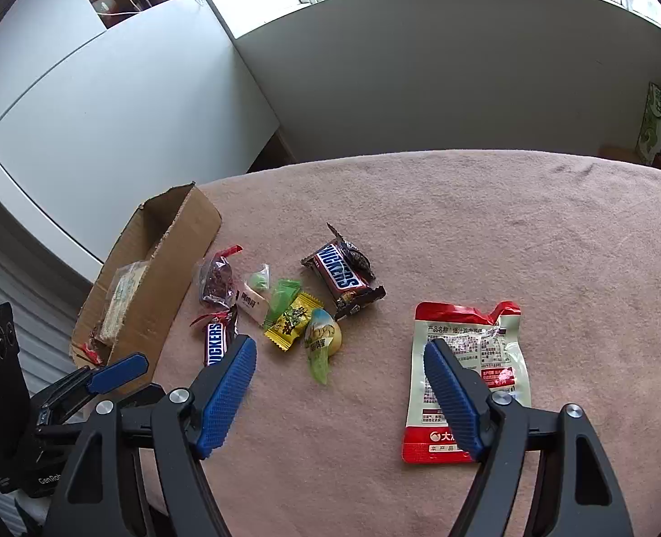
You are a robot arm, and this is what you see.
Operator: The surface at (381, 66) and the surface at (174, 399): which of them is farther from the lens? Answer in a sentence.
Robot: Measured from the camera, the farther of the surface at (381, 66) and the surface at (174, 399) is the surface at (381, 66).
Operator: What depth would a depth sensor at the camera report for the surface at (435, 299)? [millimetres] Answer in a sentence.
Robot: By my estimate, the surface at (435, 299) is 184mm from the camera.
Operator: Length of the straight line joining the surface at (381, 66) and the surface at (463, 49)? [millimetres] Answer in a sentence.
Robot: The surface at (381, 66) and the surface at (463, 49) sit about 206mm from each other.
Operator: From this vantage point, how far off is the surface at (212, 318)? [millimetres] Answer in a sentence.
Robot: The scene depth at the surface at (212, 318) is 242mm.
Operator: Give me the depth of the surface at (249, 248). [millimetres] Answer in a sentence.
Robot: In this image, the depth of the surface at (249, 248) is roughly 284mm.
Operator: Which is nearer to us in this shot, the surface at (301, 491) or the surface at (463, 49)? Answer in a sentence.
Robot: Of the surface at (301, 491) and the surface at (463, 49), nearest the camera position is the surface at (301, 491).
